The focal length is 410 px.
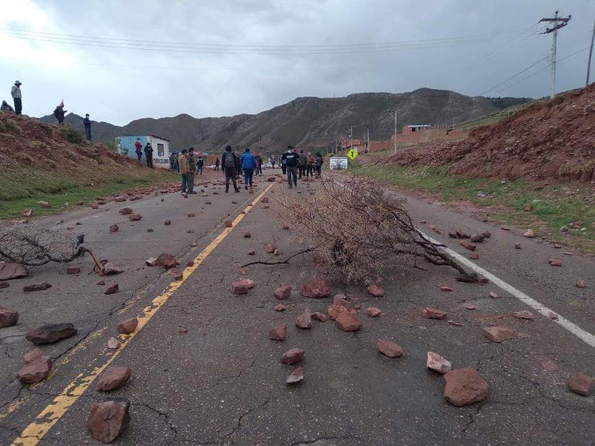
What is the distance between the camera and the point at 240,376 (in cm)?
299

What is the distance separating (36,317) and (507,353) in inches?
174

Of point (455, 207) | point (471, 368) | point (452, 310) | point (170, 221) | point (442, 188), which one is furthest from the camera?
point (442, 188)

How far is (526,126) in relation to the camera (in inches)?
642

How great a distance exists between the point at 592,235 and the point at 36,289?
9064mm

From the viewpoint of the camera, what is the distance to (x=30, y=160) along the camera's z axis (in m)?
18.5

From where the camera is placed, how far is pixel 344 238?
4.96 m

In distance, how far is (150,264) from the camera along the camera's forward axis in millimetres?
5980

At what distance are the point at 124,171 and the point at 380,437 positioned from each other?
26.1 m

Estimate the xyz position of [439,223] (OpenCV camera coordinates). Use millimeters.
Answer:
(3298, 7, 9555)

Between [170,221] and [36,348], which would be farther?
[170,221]

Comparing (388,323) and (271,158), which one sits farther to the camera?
(271,158)

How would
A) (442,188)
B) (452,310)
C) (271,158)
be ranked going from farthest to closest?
(271,158) → (442,188) → (452,310)

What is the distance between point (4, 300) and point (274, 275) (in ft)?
10.3

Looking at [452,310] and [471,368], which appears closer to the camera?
[471,368]

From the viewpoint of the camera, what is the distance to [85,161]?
23.2 m

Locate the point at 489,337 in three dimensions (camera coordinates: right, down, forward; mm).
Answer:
(1656, 989, 3531)

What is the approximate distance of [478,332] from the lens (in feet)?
12.0

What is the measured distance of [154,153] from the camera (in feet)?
137

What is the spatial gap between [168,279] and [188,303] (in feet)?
3.49

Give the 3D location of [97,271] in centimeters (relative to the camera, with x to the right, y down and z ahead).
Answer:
(-280, 67, 576)

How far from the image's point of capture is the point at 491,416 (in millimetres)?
2518

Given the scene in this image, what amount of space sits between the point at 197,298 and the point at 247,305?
626 mm
